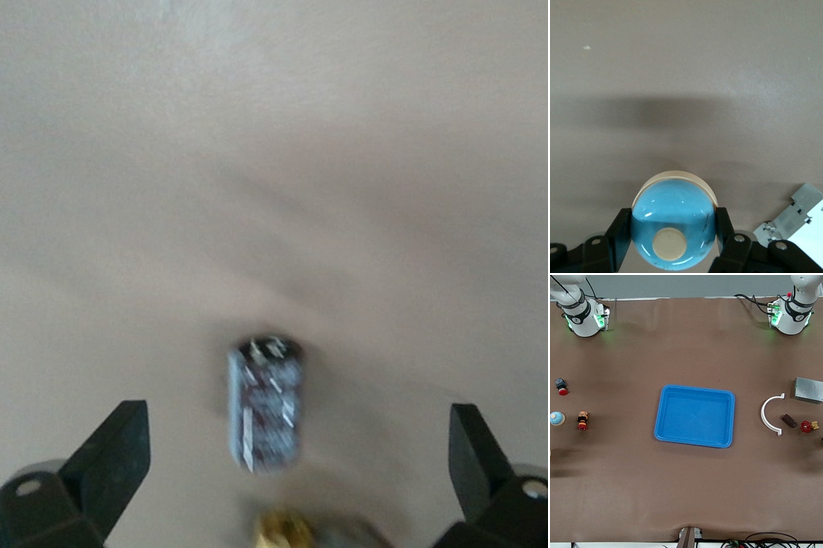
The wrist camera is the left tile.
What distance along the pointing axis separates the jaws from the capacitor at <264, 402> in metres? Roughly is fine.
Around 0.04 meters.

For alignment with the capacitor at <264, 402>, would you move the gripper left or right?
Left.

